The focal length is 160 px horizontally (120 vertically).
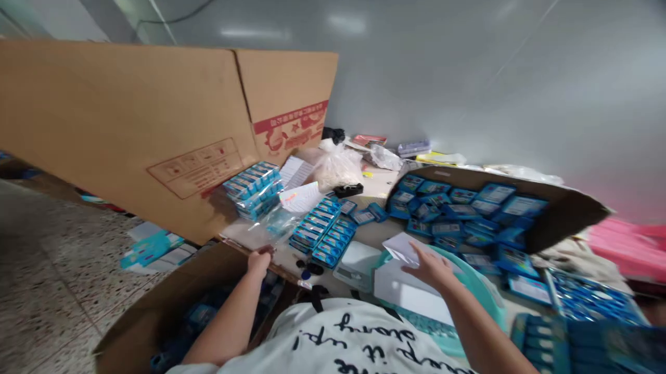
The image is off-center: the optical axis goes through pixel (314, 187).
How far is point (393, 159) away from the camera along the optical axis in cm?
101.4

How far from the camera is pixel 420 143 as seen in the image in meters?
1.003

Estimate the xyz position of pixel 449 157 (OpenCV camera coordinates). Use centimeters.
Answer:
(79.8, -23.3, 96.0)

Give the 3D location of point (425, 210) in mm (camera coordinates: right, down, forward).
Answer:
(458, 131, 675)

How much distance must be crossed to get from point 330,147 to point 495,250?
0.836 metres

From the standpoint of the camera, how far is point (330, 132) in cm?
119.8

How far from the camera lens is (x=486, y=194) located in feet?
2.082

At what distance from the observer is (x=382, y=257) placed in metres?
0.521

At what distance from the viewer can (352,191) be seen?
0.863 meters

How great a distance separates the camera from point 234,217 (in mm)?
753

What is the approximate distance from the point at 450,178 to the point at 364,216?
39.9 centimetres

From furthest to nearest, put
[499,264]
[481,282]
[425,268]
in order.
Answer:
[499,264]
[481,282]
[425,268]

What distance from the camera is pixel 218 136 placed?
17.41 inches

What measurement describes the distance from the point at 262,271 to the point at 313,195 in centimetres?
45.0

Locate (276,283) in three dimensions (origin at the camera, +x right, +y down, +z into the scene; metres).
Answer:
(-0.243, 0.804, 1.015)

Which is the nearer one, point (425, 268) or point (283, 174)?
point (425, 268)

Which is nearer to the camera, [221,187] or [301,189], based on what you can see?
[221,187]

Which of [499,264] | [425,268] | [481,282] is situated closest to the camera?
[425,268]

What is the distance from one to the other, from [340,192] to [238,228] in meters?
0.520

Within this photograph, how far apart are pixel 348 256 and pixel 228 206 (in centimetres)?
54.6

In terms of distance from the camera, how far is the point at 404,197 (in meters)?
0.738

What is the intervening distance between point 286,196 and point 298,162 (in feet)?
0.916

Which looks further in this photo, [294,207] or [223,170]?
[294,207]
